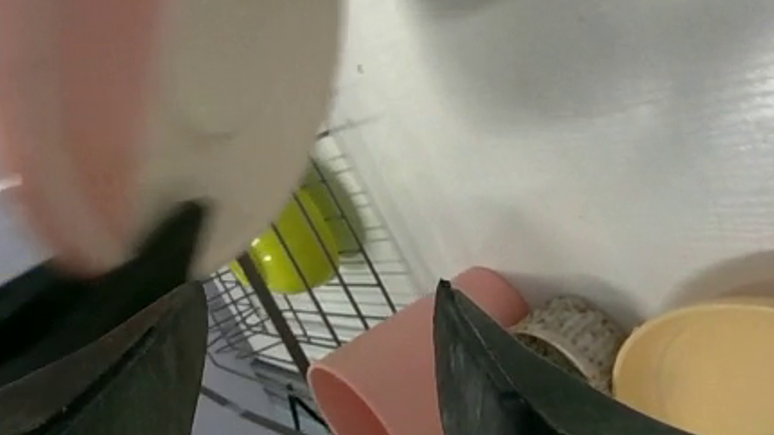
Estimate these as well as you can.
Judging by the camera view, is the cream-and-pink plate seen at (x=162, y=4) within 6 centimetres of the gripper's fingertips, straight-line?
no
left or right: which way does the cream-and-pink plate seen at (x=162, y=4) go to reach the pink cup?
right
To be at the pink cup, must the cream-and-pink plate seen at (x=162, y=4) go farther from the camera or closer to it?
farther
